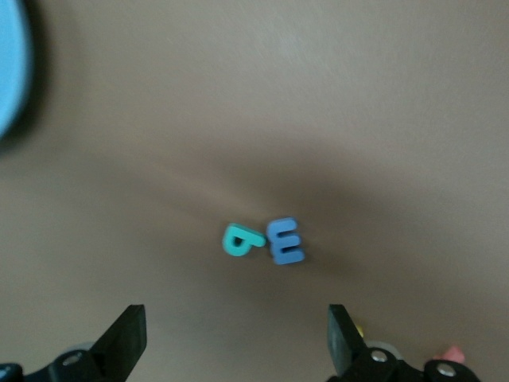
to reach the blue plate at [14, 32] the gripper should move how much each direction in its frame
=> 15.7 centimeters left, 16.9 centimeters up, 6.2 centimeters forward
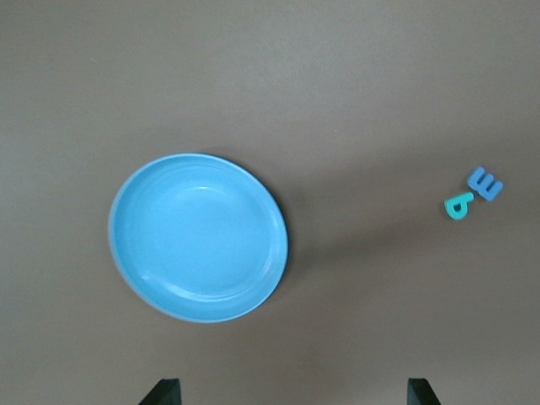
to reach the blue plate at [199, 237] the gripper should move how much each direction in its frame
=> 13.0 centimeters left, 4.3 centimeters up, 28.4 centimeters forward
